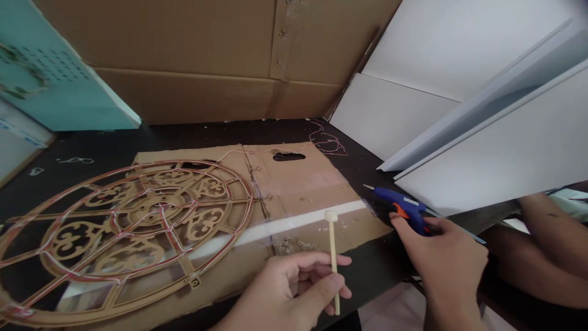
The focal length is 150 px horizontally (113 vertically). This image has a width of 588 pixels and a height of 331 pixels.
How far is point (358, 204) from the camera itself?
0.294 metres

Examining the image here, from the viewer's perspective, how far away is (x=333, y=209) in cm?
27.6

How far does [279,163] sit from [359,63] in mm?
467

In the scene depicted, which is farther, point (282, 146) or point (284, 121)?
point (284, 121)

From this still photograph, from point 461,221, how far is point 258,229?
1.493 ft

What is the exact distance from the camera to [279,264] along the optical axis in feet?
0.487

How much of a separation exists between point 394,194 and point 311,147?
250mm

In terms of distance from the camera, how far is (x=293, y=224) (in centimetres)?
23.5

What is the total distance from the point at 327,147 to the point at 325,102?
0.266 meters

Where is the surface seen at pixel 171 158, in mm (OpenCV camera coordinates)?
(-248, -22, 302)

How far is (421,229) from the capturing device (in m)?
0.243

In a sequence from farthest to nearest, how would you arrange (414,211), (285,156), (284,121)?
(284,121), (285,156), (414,211)

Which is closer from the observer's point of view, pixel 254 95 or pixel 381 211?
pixel 381 211

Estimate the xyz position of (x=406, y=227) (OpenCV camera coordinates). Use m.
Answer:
(0.182, 0.129, 0.233)

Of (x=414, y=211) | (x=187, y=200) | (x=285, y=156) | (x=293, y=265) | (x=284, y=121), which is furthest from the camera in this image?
(x=284, y=121)

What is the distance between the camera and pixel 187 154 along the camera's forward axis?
320mm

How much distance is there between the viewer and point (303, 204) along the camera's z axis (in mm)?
272

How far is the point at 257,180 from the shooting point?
11.53 inches

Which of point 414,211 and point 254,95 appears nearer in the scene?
point 414,211

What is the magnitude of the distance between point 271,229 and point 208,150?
266 millimetres

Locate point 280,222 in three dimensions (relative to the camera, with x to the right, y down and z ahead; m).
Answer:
(-0.018, 0.120, 0.234)

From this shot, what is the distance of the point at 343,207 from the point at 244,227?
0.182 m

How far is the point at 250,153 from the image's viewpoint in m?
0.357
